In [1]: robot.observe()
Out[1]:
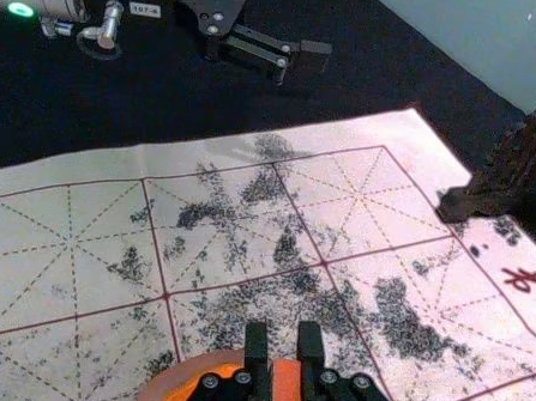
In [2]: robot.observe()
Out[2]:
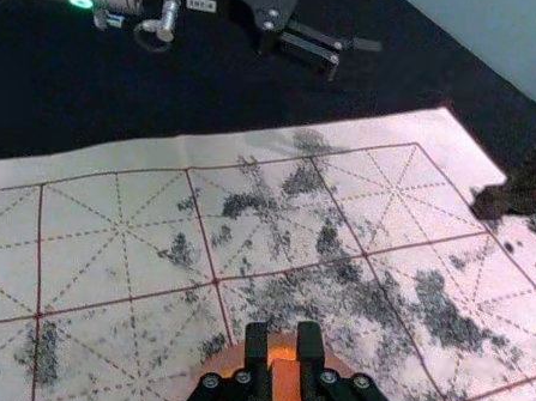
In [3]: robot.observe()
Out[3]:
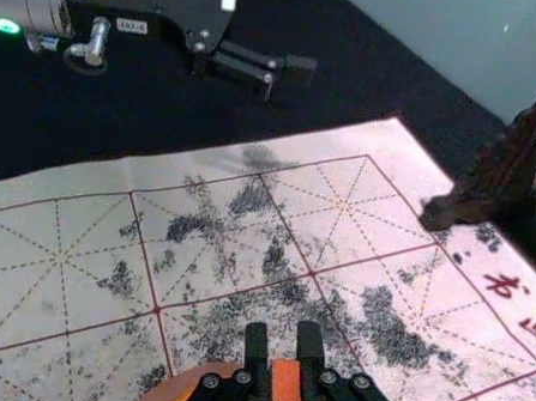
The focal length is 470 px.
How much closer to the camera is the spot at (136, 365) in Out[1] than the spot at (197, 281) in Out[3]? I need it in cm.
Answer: 4.8
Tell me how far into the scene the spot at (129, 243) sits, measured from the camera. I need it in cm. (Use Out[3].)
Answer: 30.2
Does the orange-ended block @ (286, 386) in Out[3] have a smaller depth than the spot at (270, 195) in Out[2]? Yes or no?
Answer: yes
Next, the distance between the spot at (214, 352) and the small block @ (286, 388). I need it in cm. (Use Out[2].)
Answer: 11.5
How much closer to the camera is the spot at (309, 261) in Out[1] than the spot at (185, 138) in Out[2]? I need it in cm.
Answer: 7.3
